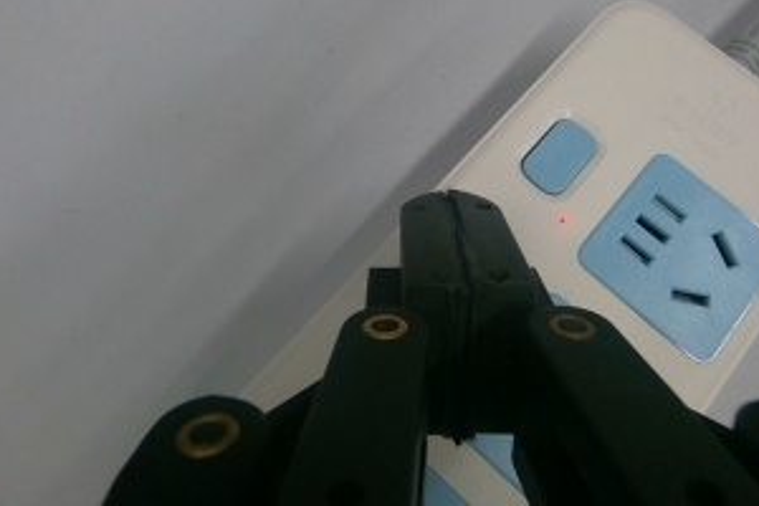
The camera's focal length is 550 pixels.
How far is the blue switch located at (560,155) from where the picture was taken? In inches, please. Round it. ~5in
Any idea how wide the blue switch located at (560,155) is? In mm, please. ~12mm
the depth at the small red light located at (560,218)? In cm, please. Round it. ~12cm
